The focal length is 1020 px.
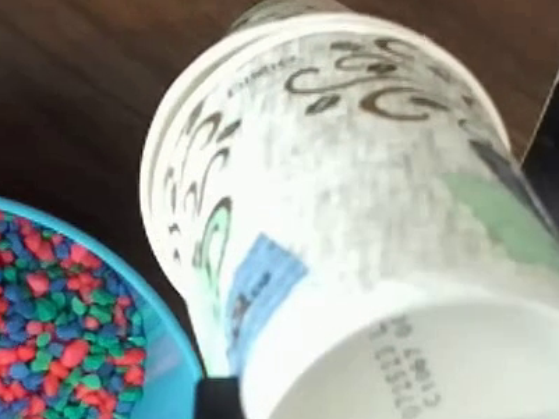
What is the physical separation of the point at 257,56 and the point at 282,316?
0.090 meters

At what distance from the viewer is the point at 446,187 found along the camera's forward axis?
16.5 centimetres

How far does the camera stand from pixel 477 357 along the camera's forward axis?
0.483 feet

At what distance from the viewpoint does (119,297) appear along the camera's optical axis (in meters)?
0.369

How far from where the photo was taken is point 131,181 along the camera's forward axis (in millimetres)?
369

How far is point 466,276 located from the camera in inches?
5.61

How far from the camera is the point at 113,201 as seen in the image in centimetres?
37.2

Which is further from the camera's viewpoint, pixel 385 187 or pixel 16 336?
pixel 16 336

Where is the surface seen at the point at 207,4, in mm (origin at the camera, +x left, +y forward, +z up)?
(25, 348, 68)

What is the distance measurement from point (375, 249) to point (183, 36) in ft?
0.708

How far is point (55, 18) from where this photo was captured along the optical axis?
0.348 m

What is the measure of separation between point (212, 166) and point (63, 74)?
167mm

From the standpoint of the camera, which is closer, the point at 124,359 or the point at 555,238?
the point at 555,238

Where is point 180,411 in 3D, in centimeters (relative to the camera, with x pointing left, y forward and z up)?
(3.6, 36.5, -7.4)

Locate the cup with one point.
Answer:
(292,7)

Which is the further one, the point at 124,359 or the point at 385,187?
the point at 124,359

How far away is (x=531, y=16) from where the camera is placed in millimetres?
354

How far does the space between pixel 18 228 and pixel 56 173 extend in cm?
2.5
